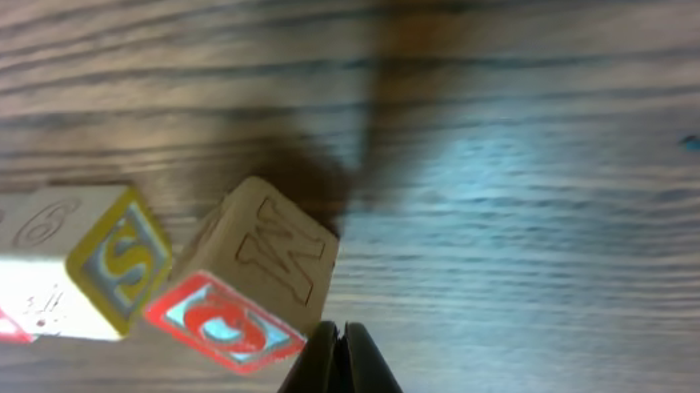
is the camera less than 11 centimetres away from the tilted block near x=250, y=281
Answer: Yes.
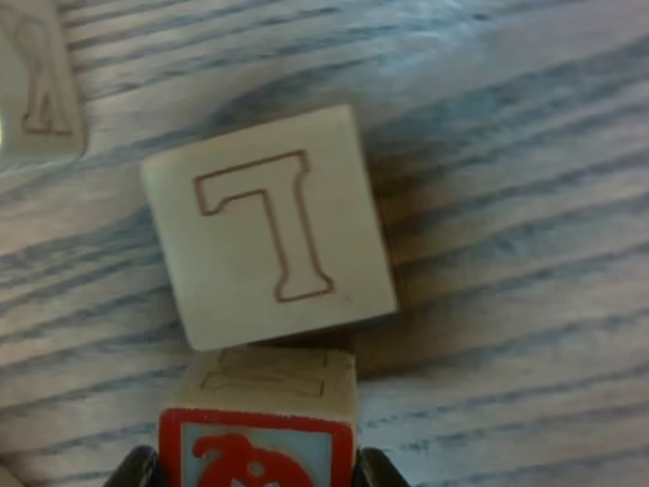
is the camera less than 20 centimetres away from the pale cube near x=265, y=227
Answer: Yes.
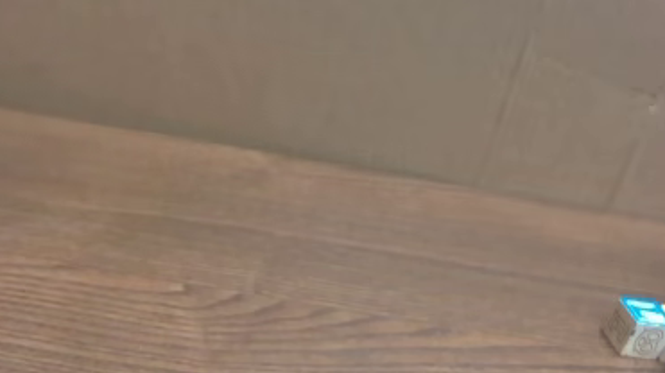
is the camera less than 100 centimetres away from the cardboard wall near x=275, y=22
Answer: Yes.
